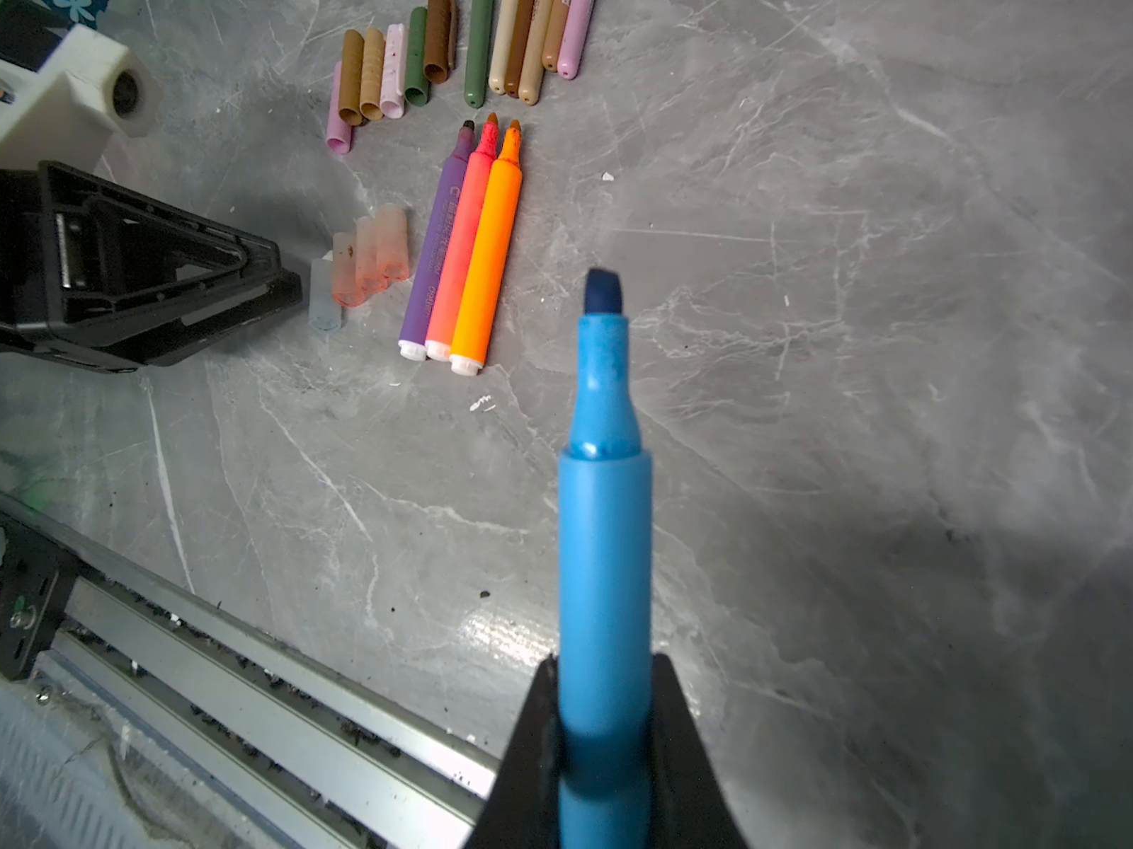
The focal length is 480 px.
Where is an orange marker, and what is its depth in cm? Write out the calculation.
Position in the image: (504, 181)
Edge pixels: (464, 375), (516, 121)
Span in the image = sqrt((516 - 464)**2 + (375 - 121)**2) = 259 px
Actual span ~ 12.2 cm
Depth = focal length * actual span / span in the image = 480 * 12.2 / 259 = 22.6 cm
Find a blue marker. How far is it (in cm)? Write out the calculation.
Position in the image: (602, 461)
Edge pixels: (560, 559), (650, 559)
Span in the image = 650 - 560 = 90 px
Actual span ~ 1.3 cm
Depth = focal length * actual span / span in the image = 480 * 1.3 / 90 = 6.9 cm
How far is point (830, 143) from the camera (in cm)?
18.5
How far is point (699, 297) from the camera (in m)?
0.19
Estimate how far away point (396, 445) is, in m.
0.23
